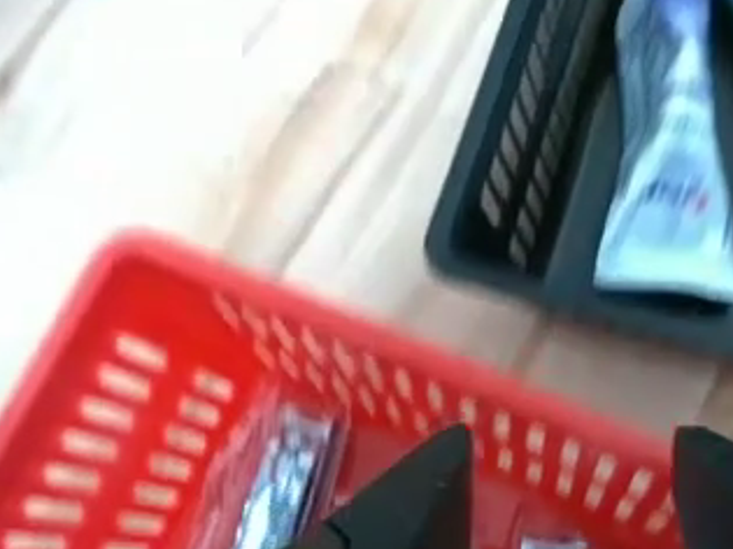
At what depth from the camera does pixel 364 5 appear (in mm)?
234

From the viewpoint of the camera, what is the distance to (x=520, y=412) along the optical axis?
128 millimetres

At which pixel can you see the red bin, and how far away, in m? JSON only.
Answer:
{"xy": [108, 457], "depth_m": 0.166}

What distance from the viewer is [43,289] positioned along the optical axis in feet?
0.74

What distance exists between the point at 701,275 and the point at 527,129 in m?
0.05

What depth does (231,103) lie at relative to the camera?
0.762 ft

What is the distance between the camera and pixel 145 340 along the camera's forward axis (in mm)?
166

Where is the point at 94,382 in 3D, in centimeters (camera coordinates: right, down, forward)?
(-5.2, 2.2, 15.8)

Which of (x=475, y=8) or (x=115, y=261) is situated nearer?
(x=115, y=261)

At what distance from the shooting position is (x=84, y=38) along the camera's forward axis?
0.25 meters

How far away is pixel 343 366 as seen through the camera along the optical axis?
156 mm

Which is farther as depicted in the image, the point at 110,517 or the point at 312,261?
the point at 312,261

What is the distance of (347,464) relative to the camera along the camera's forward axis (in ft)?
0.60

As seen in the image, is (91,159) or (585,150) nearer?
(585,150)

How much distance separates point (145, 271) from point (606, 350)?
10.4 centimetres

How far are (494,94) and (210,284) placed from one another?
0.07m

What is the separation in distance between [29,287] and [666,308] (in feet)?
0.56

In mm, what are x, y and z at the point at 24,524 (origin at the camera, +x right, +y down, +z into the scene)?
(-64, 48, 154)
